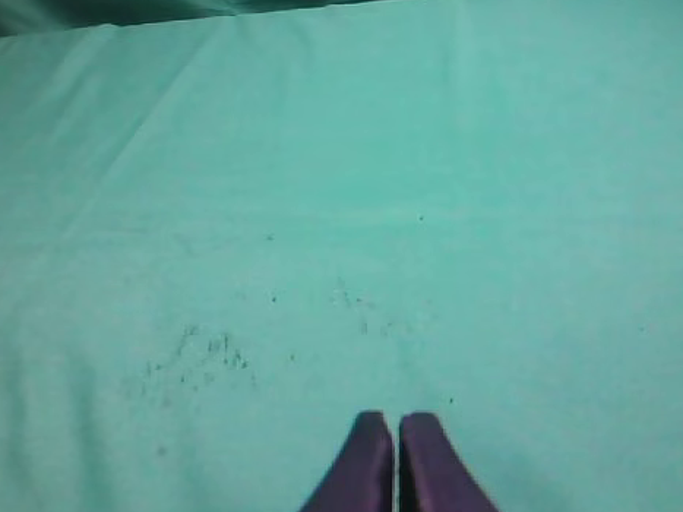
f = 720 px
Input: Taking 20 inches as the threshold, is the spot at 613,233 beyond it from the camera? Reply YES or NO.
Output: NO.
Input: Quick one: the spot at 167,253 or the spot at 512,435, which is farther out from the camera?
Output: The spot at 167,253.
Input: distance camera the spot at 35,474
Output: 11.8 inches.
